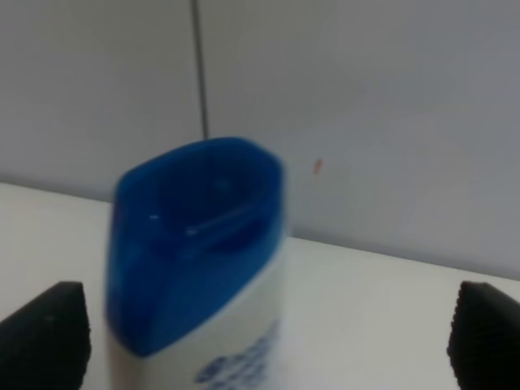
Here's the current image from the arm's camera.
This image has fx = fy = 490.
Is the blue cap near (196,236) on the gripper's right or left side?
left
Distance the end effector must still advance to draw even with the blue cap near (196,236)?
205 millimeters
